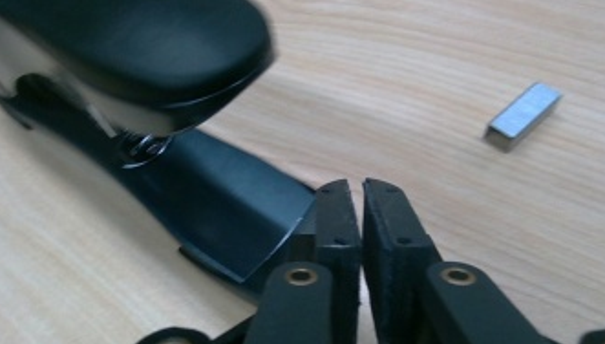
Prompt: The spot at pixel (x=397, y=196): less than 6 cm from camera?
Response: No.

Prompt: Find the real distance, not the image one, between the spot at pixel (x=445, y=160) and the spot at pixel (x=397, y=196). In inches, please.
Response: 3.4

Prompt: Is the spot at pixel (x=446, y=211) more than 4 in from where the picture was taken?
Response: Yes.

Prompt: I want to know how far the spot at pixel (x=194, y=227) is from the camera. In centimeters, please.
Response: 15.4

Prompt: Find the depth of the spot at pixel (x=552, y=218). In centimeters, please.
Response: 14.6

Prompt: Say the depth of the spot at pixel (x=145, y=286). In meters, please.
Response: 0.158

